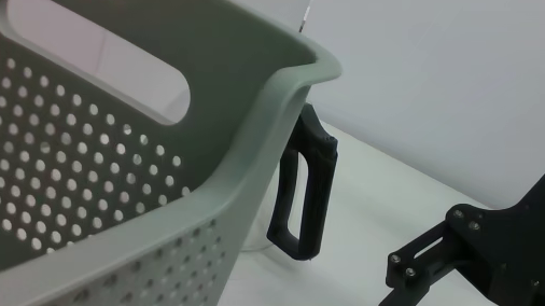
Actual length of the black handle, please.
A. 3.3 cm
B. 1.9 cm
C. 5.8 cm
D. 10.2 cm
D. 10.2 cm
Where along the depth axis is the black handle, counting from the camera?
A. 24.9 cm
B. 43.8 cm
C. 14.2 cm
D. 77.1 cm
B. 43.8 cm
